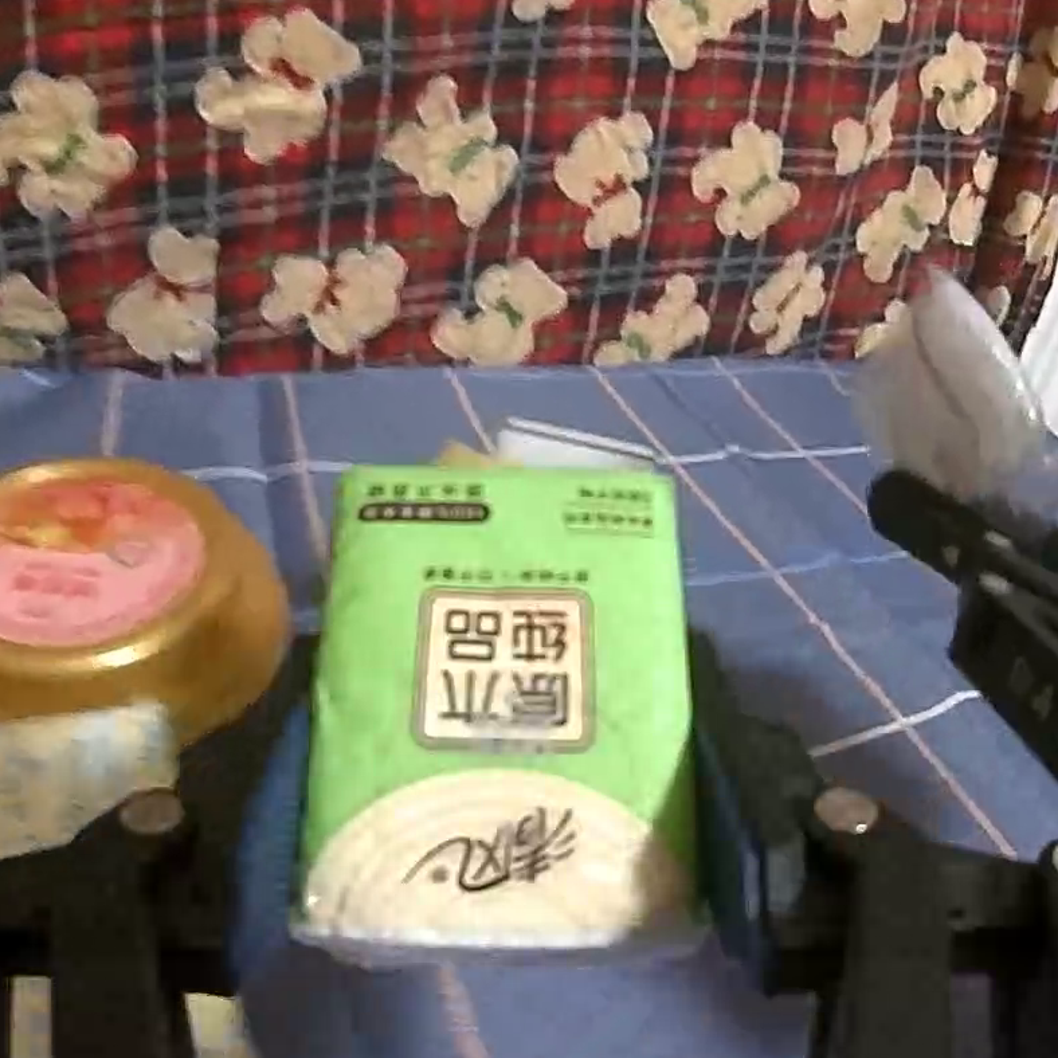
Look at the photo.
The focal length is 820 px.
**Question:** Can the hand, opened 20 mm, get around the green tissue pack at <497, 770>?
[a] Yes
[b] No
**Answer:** [b]

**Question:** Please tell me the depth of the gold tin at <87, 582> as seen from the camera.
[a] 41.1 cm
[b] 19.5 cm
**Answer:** [b]

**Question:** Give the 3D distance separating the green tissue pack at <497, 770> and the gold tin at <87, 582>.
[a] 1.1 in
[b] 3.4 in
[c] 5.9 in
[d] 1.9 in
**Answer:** [c]

